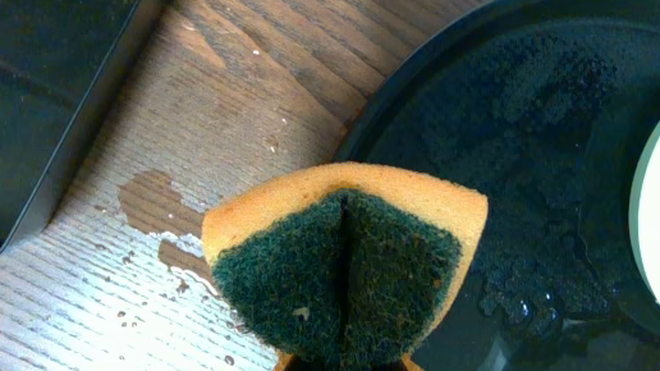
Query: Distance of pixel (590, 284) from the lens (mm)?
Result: 233 mm
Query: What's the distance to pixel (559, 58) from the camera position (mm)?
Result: 229 mm
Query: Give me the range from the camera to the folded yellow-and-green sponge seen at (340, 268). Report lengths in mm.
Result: 77 mm
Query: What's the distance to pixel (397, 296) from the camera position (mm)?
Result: 73 mm
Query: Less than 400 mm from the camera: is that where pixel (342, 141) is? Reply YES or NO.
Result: YES
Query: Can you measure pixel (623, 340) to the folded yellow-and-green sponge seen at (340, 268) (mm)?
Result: 248 mm
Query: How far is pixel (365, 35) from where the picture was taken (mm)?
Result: 217 mm
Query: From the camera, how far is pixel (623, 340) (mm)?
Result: 236 mm
